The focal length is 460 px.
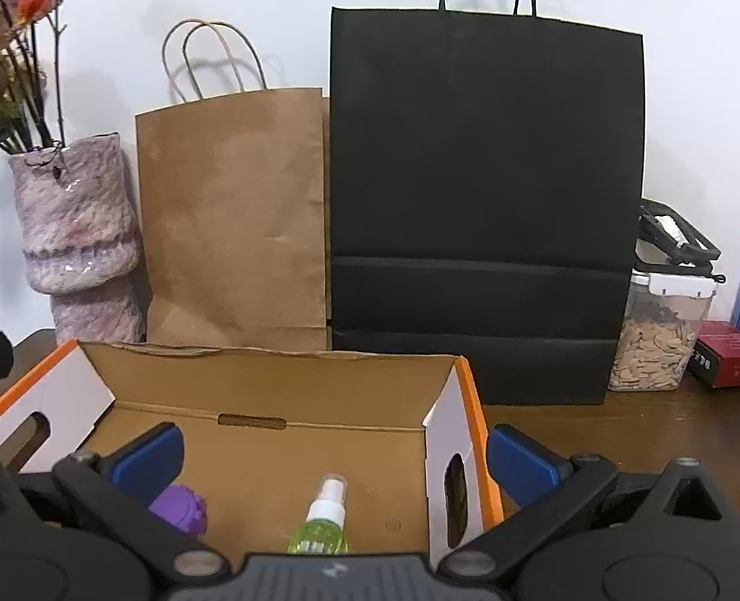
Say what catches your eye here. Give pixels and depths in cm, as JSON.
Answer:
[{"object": "brown paper bag", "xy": [236, 223], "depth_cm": 40.0}, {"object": "purple ridged cap", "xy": [180, 507], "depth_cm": 24.8}, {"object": "black paper bag", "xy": [486, 204], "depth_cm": 34.1}, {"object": "green spray bottle", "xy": [325, 520], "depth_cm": 24.0}, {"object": "red box", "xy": [735, 361], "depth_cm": 37.4}]

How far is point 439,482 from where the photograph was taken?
0.278 metres

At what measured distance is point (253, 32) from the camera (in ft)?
1.307

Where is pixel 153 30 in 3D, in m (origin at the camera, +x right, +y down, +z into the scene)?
(-0.227, -0.295, 0.399)

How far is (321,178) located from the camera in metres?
0.393

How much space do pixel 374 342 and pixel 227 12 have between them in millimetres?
360

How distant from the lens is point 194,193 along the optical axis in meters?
0.407

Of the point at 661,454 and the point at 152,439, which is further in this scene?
the point at 661,454

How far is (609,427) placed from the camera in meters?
0.355

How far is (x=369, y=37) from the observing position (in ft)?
1.010

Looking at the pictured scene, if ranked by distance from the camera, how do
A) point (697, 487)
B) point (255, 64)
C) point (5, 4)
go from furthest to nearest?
point (255, 64)
point (5, 4)
point (697, 487)

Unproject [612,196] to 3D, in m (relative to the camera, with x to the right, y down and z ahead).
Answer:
(0.191, -0.083, 0.323)

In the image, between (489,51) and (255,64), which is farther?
(255,64)

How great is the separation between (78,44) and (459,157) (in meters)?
0.453

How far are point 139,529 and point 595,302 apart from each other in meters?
0.373

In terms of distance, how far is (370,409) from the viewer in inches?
13.86

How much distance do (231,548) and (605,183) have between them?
0.368 meters

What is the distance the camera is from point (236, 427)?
13.93 inches
